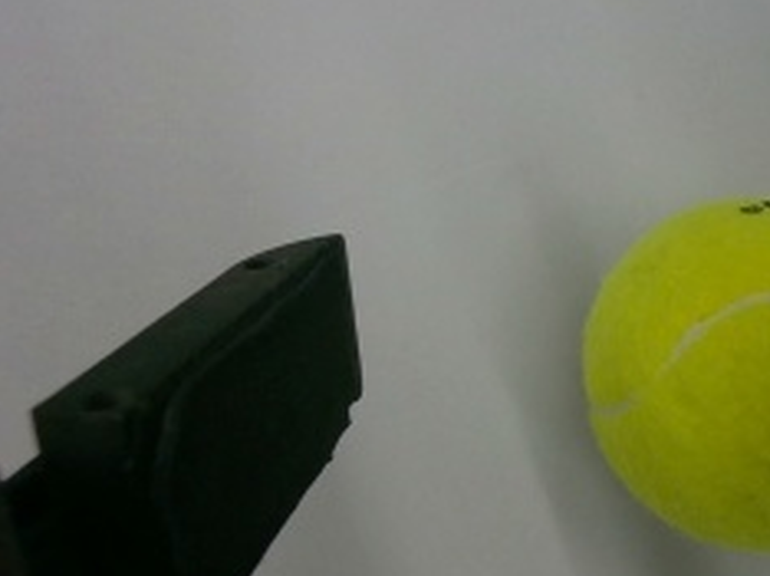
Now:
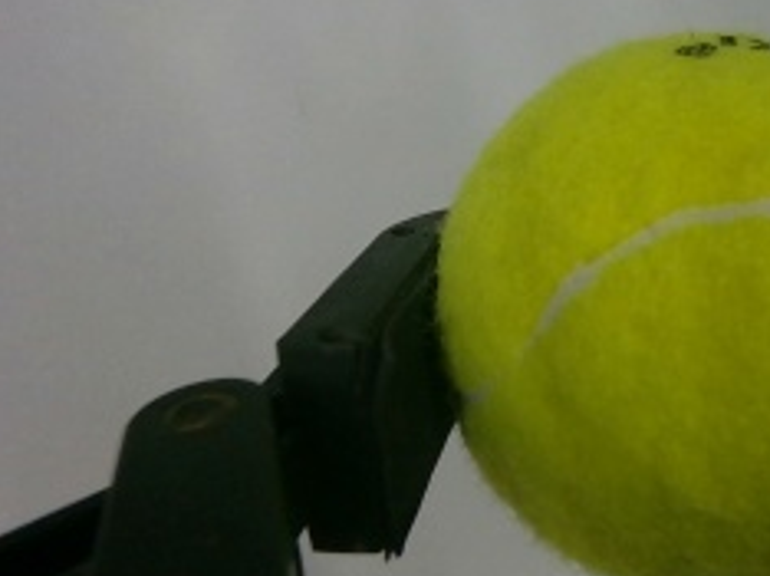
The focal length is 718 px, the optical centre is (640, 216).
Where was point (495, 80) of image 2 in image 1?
out of view
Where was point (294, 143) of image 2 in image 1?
out of view
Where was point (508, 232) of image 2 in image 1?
moved
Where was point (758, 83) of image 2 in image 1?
moved
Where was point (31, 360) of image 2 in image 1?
[56, 228]
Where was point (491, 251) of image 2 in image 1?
moved
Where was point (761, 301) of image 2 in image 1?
moved
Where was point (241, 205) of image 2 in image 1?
[264, 47]
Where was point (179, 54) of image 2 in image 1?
out of view
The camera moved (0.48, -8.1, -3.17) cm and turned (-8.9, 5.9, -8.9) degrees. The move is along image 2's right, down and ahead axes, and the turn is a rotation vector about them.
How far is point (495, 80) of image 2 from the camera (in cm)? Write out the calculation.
Match in image 1: out of view, so can't triangulate
Depth: about 20.3 cm
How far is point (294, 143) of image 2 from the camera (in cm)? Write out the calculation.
Match in image 1: out of view, so can't triangulate
Depth: about 19.2 cm
